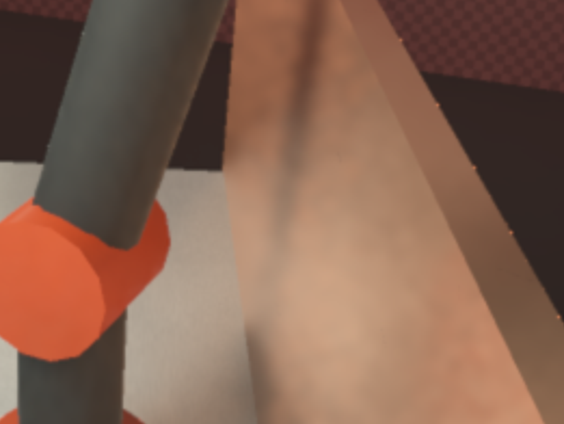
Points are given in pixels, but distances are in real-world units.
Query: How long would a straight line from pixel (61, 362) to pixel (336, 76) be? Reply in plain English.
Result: Straight line: 0.248 m.
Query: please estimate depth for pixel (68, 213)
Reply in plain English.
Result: Estimated at 0.702 m.
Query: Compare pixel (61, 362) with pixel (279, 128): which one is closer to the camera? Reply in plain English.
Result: Pixel (61, 362) is in front.
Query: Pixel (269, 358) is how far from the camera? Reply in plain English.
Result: Its depth is about 0.868 m.
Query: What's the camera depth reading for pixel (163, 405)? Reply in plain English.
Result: About 0.926 m from the camera.
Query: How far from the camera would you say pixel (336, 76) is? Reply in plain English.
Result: Approximately 0.651 m.
